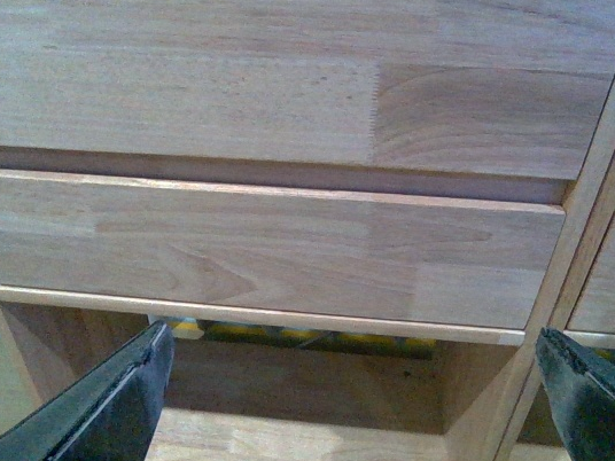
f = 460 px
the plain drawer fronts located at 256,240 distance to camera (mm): 420
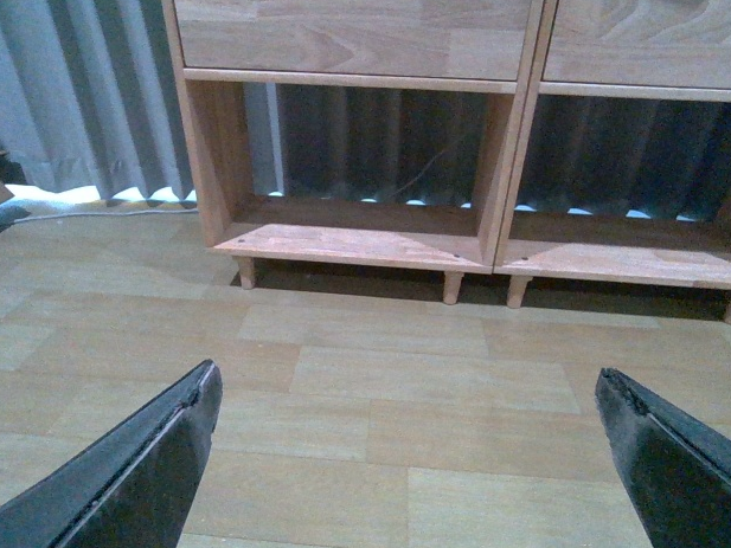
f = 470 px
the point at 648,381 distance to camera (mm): 867
